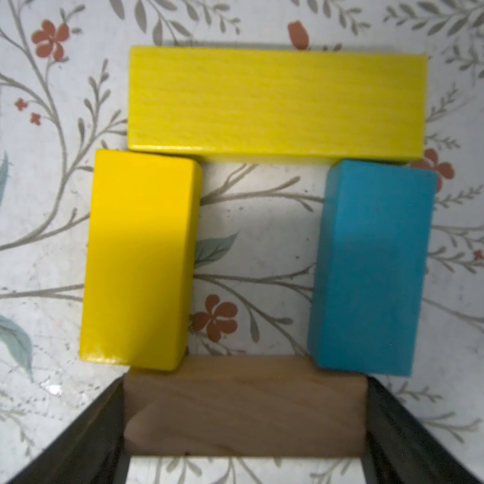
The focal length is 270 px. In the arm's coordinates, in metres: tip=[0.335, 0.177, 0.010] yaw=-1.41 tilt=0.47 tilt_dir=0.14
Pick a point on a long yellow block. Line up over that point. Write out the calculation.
Long yellow block: pixel (275, 99)
Going straight down, the gripper lands at: (250, 392)
Gap right in the picture: about 0.006 m
Gap up in the picture: about 0.089 m
Picture right, in the arm's axes = (cos(yaw), sin(yaw)) = (cos(-1.41), sin(-1.41)) = (0.160, -0.987)
Picture up, in the arm's axes = (-sin(yaw), cos(yaw)) = (0.987, 0.160)
Move = gap right * picture right + gap up * picture up = 0.006 * (0.160, -0.987) + 0.089 * (0.987, 0.160) = (0.089, 0.008) m
New position = tip + move = (0.335, 0.177) + (0.089, 0.008) = (0.424, 0.185) m
Length of the move = sqrt(0.089^2 + 0.008^2) = 0.089 m
Lined up before the move (within 0.02 m)? 0.089 >= 0.02, so no
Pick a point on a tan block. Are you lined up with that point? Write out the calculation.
Tan block: pixel (245, 408)
Going straight down, the gripper lands at: (250, 392)
Gap right in the picture: about -0.003 m
Gap up in the picture: about 0.002 m
Picture right, in the arm's axes = (cos(yaw), sin(yaw)) = (cos(-1.41), sin(-1.41)) = (0.160, -0.987)
Picture up, in the arm's axes = (-sin(yaw), cos(yaw)) = (0.987, 0.160)
Move = gap right * picture right + gap up * picture up = -0.003 * (0.160, -0.987) + 0.002 * (0.987, 0.160) = (0.001, 0.003) m
New position = tip + move = (0.335, 0.177) + (0.001, 0.003) = (0.336, 0.180) m
Length of the move = sqrt(0.001^2 + 0.003^2) = 0.003 m
Lined up (within 0.02 m)? 0.003 < 0.02, so yes
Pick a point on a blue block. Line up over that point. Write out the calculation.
Blue block: pixel (372, 269)
Going straight down, the gripper lands at: (250, 392)
Gap right in the picture: about 0.036 m
Gap up in the picture: about 0.043 m
Picture right, in the arm's axes = (cos(yaw), sin(yaw)) = (cos(-1.41), sin(-1.41)) = (0.160, -0.987)
Picture up, in the arm's axes = (-sin(yaw), cos(yaw)) = (0.987, 0.160)
Move = gap right * picture right + gap up * picture up = 0.036 * (0.160, -0.987) + 0.043 * (0.987, 0.160) = (0.048, -0.029) m
New position = tip + move = (0.335, 0.177) + (0.048, -0.029) = (0.383, 0.148) m
Length of the move = sqrt(0.048^2 + (-0.029)^2) = 0.056 m
Lined up before the move (within 0.02 m)? 0.056 >= 0.02, so no
